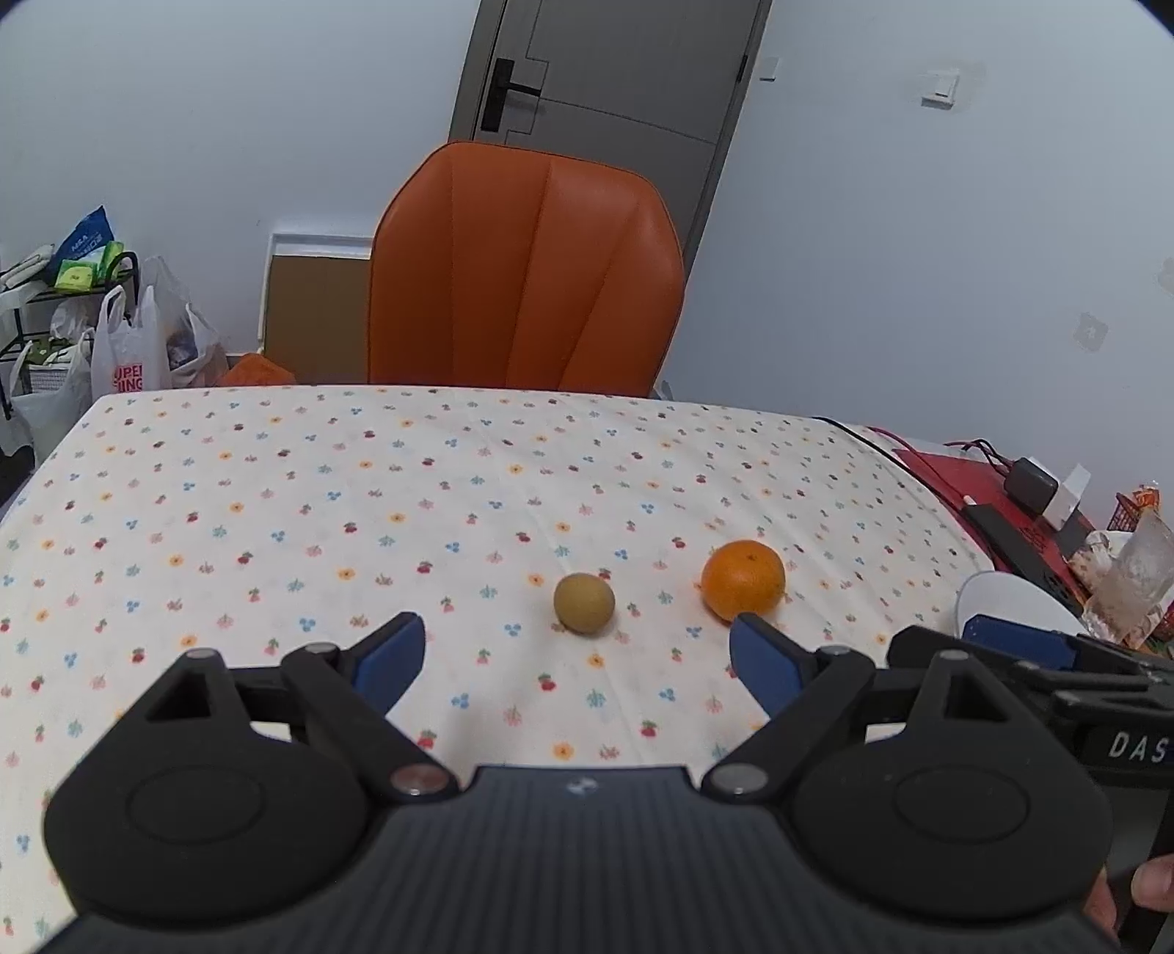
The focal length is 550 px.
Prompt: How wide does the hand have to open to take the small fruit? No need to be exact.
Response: 28 mm

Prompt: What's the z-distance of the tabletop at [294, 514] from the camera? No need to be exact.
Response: 257 mm

